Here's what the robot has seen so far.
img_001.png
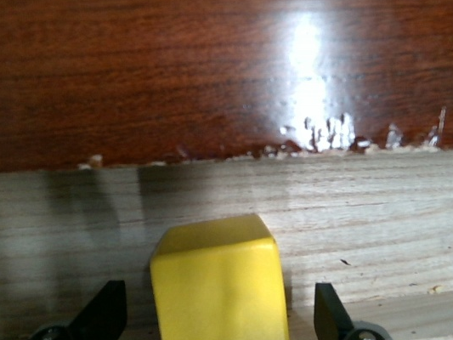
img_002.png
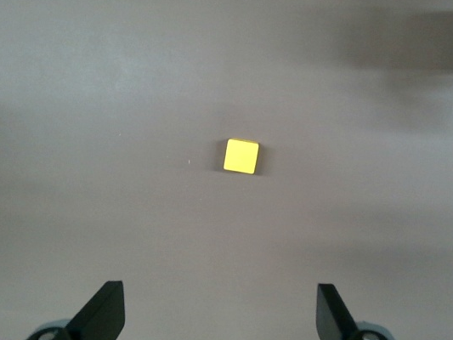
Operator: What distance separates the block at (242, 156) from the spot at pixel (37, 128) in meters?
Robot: 0.372 metres
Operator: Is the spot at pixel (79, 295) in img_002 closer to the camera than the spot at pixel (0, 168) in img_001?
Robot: No
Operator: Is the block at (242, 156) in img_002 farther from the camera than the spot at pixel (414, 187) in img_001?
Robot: Yes
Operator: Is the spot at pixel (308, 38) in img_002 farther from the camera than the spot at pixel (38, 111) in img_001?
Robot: Yes
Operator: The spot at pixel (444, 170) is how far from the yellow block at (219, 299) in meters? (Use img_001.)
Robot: 0.143 metres
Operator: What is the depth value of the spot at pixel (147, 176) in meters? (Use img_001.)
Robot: 0.169 metres
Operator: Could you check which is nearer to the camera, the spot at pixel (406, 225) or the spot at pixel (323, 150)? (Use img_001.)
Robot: The spot at pixel (323, 150)
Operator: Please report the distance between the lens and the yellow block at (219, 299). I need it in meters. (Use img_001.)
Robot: 0.124 metres
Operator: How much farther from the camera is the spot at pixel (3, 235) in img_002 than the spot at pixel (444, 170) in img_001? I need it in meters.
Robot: 0.463 metres
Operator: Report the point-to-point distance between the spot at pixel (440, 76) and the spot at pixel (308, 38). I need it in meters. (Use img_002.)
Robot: 0.232 metres
